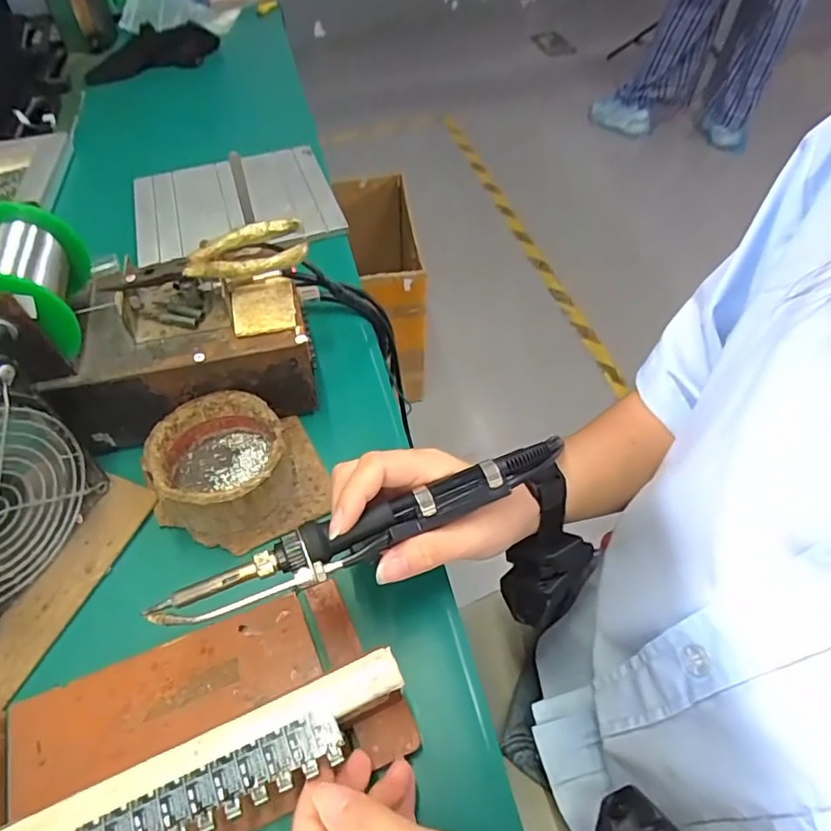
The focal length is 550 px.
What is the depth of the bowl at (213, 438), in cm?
35.0
